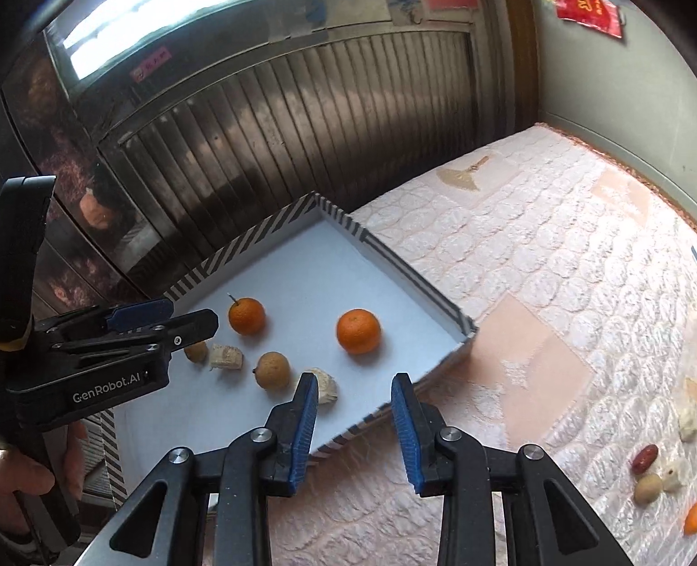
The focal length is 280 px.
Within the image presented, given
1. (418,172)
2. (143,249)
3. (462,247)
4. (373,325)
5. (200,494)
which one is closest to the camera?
(200,494)

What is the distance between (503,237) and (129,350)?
0.294m

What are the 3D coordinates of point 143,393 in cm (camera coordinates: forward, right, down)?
(8.6, -8.6, 4.3)

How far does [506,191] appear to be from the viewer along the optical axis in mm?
282

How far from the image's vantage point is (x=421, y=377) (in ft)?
0.467

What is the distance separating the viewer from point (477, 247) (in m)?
0.240

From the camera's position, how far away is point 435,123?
44.7 centimetres

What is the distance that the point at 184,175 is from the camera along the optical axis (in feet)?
0.905

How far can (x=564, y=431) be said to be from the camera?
0.404 ft

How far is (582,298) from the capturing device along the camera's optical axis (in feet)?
0.580

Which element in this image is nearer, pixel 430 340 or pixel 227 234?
pixel 430 340

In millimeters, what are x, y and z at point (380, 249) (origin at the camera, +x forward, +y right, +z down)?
(224, 26, -27)

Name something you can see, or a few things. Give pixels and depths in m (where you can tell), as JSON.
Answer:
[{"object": "small brown fruit", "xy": [197, 351]}, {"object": "pale chunk", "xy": [226, 357], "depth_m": 0.197}, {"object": "red date", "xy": [644, 458]}, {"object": "pale round fruit", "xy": [648, 488]}, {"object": "shallow tray", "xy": [406, 271], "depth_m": 0.203}, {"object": "brown round fruit", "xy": [272, 370], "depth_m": 0.183}]

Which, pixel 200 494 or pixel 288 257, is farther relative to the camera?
pixel 288 257

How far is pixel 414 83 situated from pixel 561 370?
0.460m

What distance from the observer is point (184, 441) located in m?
0.183

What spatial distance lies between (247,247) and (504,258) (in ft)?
0.845

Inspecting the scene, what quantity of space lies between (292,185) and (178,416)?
1.061 ft
